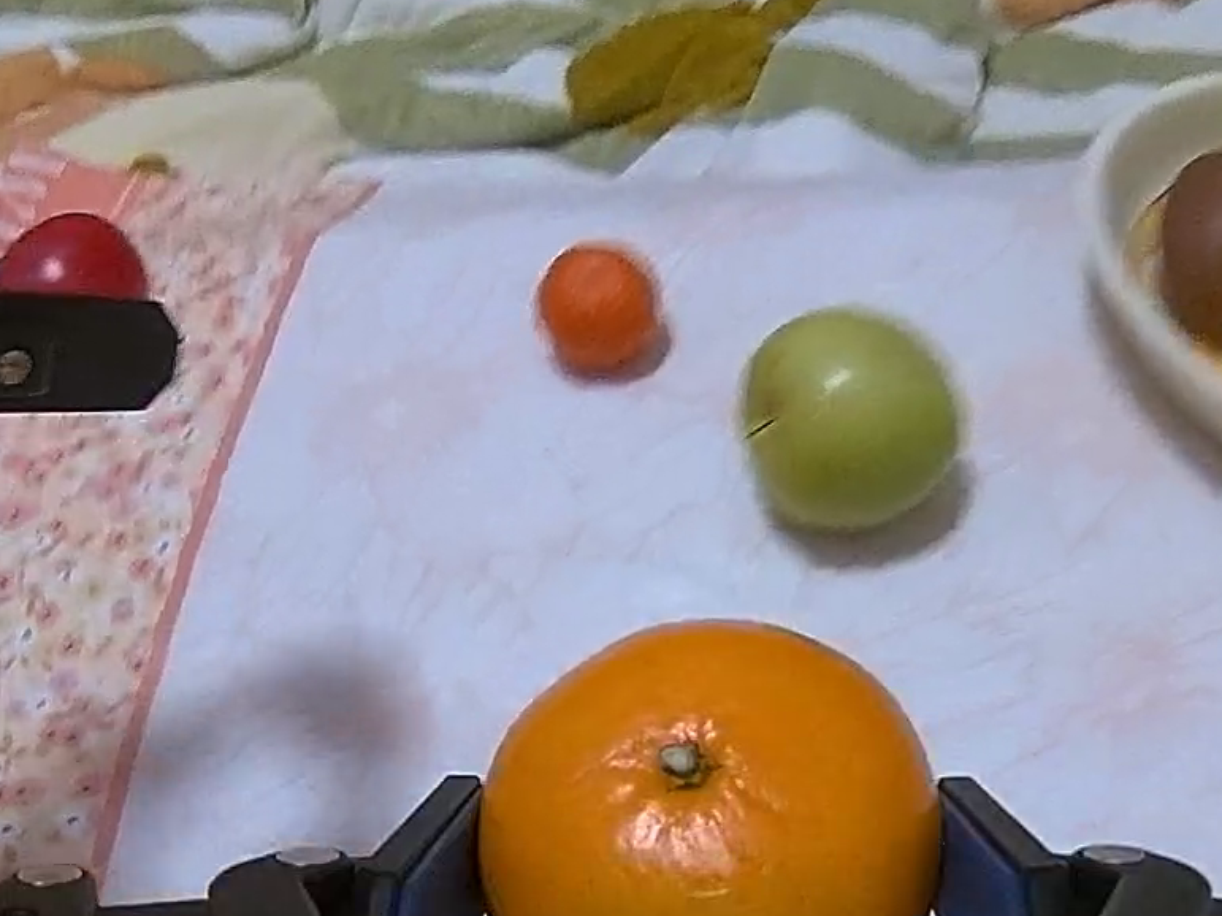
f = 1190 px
Q: To list the red cherry tomato at x=72, y=257 after the apple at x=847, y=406 when naming things across the image from one edge to the other, which edge, right or left, do you begin at?
[A] right [B] left
A: [A]
Q: If the camera moved only as far as the apple is away, would it still fall short of the large orange at x=715, y=815?
[A] no [B] yes
A: [A]
Q: Which way could the red cherry tomato at x=72, y=257 slide in the image and risk hitting the apple, right or left?
[A] right [B] left
A: [A]
Q: Would the red cherry tomato at x=72, y=257 have a smaller row number than the apple in an image array where row 0 is the top?
[A] no [B] yes
A: [B]
Q: If a level laser beam moves upward across the image from its bottom, which of the apple or the red cherry tomato at x=72, y=257 does it cross first?
[A] the apple [B] the red cherry tomato
A: [A]
